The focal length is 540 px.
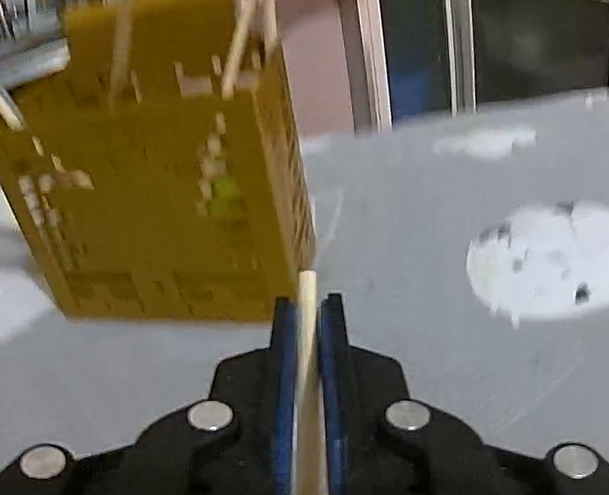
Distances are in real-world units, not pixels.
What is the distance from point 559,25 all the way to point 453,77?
411mm

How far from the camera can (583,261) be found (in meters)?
0.279

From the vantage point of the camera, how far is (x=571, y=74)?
1.199 m

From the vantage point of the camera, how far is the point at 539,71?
4.247 ft

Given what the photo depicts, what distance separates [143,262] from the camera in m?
0.275

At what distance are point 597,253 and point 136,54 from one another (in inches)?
11.32

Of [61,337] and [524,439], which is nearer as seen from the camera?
[524,439]

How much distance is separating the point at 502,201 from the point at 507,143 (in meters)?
0.074

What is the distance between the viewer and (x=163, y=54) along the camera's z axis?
28.2 centimetres

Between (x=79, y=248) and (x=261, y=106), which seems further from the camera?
(x=79, y=248)

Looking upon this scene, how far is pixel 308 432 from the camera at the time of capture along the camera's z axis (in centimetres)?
11.6

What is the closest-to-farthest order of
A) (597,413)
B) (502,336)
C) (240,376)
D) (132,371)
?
1. (240,376)
2. (597,413)
3. (502,336)
4. (132,371)

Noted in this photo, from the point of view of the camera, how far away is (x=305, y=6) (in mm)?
1220

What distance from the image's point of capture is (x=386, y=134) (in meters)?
0.426

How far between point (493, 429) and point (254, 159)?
155 mm

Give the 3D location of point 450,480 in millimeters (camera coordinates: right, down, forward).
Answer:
(20, 33, 69)

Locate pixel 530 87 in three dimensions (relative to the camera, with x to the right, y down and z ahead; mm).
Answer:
(622, -422, 1350)

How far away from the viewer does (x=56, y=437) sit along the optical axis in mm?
240

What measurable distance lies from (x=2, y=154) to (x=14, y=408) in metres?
0.136

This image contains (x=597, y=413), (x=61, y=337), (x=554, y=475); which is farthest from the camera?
(x=61, y=337)

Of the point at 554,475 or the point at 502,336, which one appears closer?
the point at 554,475

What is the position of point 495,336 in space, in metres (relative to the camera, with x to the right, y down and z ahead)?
(0.093, 0.045, 0.253)

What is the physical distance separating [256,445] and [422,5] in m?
1.473
